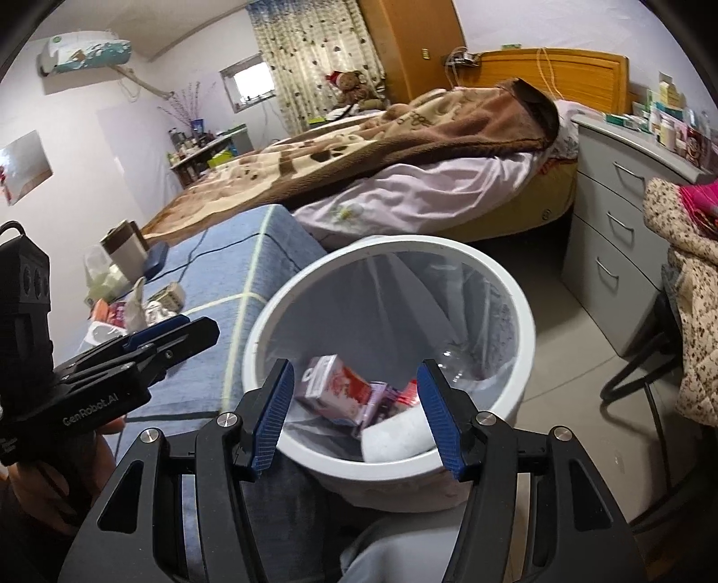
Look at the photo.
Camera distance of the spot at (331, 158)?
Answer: Judging by eye, the spot at (331, 158) is 88.8 centimeters from the camera.
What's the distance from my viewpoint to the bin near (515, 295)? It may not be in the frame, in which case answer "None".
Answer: The bin near (515, 295) sits 19.4 centimeters from the camera.
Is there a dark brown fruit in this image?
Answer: nope
